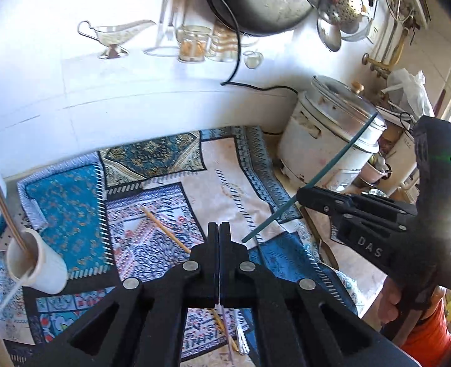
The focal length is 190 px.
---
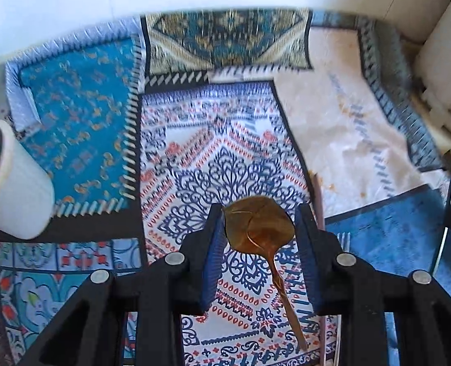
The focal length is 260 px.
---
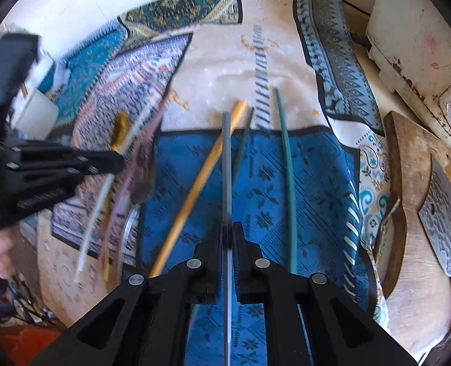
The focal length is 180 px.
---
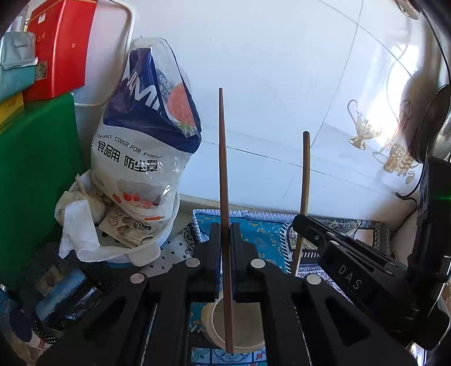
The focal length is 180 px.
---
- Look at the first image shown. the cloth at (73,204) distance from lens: 305 mm
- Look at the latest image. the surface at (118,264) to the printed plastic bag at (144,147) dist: 170 mm
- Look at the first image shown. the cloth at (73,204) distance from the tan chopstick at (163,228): 209 mm
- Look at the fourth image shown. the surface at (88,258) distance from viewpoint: 148 mm
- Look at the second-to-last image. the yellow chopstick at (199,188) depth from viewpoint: 148 mm
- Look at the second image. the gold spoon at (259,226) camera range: 110 mm
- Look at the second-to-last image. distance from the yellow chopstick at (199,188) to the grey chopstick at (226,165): 30 mm
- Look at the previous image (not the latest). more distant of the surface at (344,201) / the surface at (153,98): the surface at (153,98)
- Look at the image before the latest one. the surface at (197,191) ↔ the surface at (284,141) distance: 83 mm
